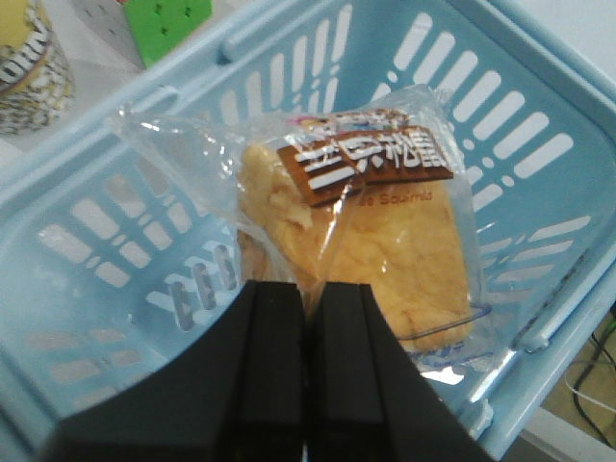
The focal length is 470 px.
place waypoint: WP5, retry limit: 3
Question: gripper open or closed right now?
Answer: Nearly closed

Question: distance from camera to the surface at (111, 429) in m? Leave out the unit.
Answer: 0.061

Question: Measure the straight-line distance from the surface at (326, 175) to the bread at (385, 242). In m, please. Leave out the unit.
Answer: 0.029

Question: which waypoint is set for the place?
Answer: The place waypoint is WP5.

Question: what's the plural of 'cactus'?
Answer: It's 'cacti', though 'cactuses' is also accepted.

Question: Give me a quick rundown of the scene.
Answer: Black gripper fingers are over a light blue slotted basket, right at a clear packet of golden-brown food with a brown label. Part of a yellow printed container and something green show at the top left, outside the basket.

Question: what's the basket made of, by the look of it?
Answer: Plastic

